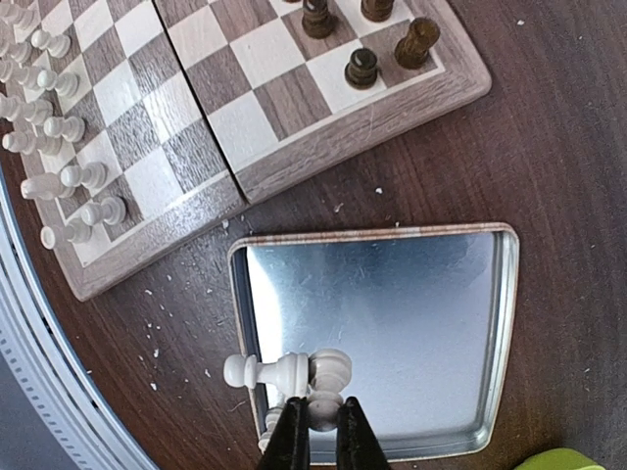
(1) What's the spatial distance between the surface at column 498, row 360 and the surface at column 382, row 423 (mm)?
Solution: 92 millimeters
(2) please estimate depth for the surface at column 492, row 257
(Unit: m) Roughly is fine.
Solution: 0.18 meters
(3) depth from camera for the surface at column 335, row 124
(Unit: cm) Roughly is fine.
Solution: 15 centimeters
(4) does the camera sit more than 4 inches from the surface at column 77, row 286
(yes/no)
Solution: yes
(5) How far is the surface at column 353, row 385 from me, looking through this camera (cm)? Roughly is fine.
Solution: 20 centimeters
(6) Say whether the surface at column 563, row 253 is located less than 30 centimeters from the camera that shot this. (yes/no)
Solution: yes
